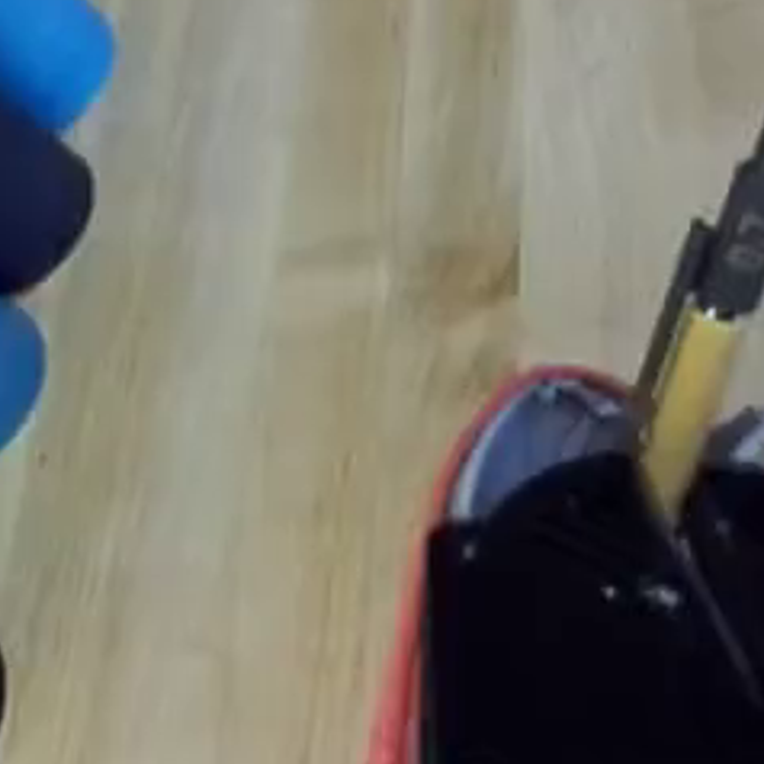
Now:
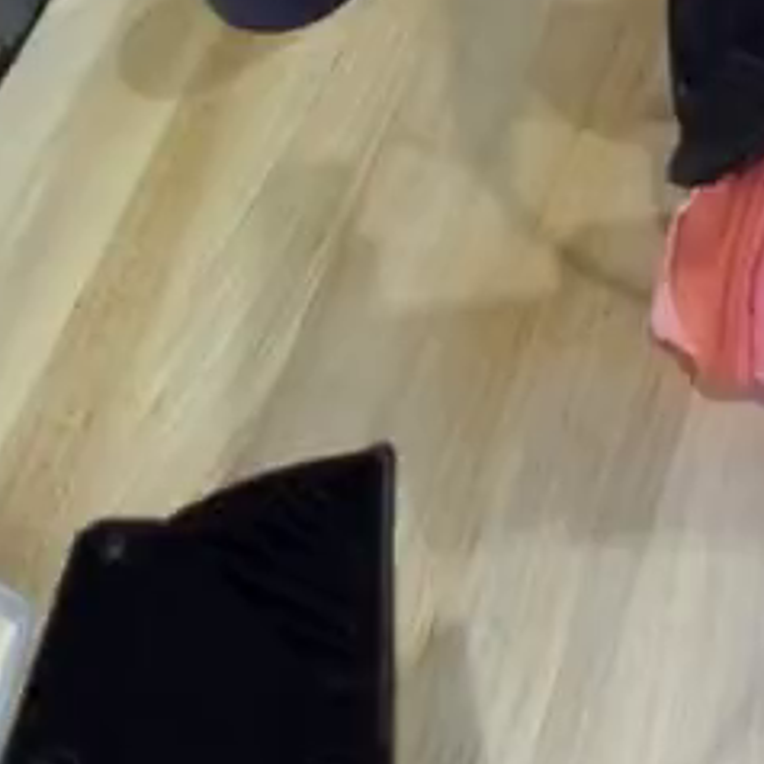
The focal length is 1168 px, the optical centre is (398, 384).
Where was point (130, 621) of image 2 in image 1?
on the gripper
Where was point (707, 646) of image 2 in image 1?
out of view
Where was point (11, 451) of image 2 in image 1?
out of view
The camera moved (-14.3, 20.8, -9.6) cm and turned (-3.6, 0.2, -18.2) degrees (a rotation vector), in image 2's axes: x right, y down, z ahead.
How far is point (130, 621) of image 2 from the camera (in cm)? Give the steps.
In image 1: it moves with the camera, so can't triangulate
Depth by eye ~ 14.3 cm
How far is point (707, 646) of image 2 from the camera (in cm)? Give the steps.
In image 1: out of view, so can't triangulate
Depth by eye ~ 33.8 cm
